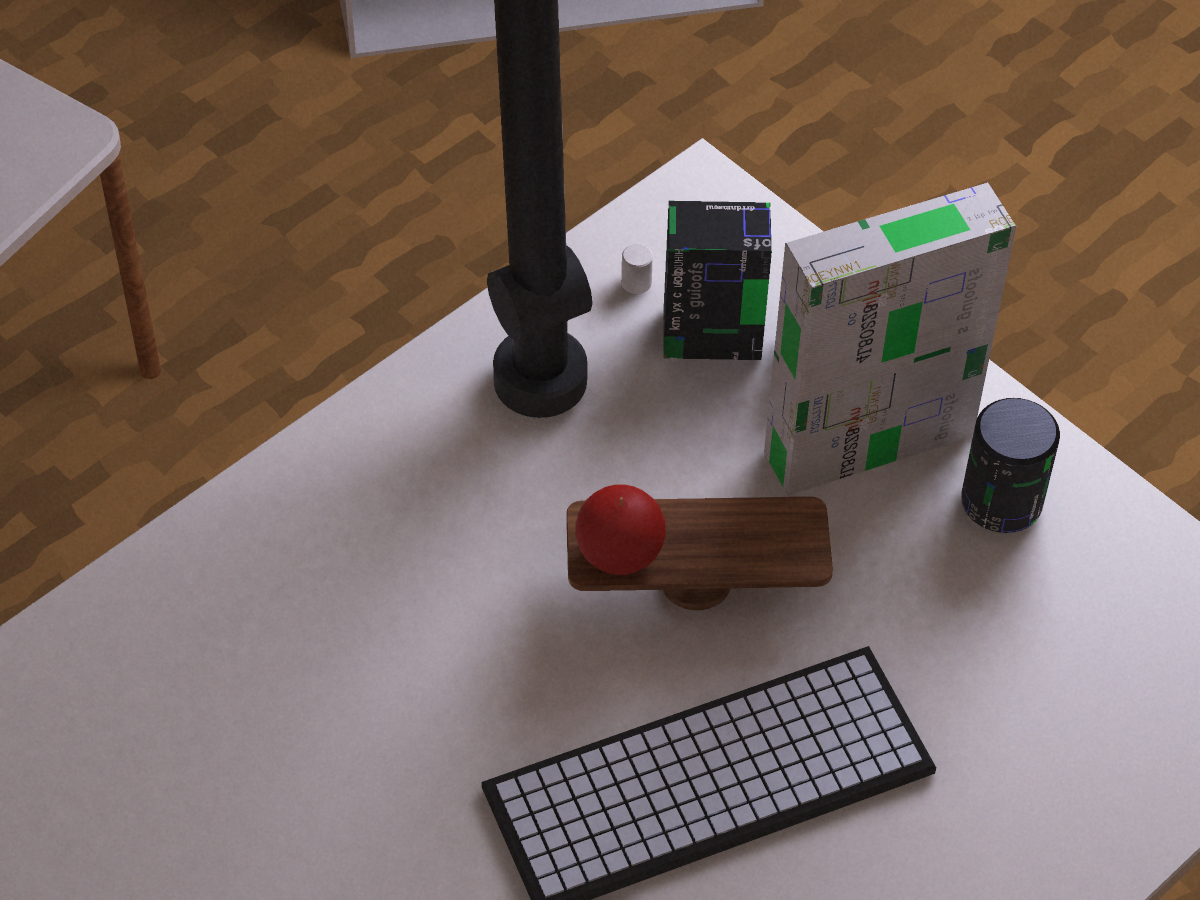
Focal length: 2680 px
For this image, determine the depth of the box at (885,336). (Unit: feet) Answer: 7.5
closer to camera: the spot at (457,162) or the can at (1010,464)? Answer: can at (1010,464)
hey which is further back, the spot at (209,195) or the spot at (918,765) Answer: spot at (209,195)
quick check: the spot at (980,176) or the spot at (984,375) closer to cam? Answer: spot at (984,375)
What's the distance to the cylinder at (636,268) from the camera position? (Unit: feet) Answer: 8.3
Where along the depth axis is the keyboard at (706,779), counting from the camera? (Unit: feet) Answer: 7.3
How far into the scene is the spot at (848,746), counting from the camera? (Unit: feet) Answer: 7.4
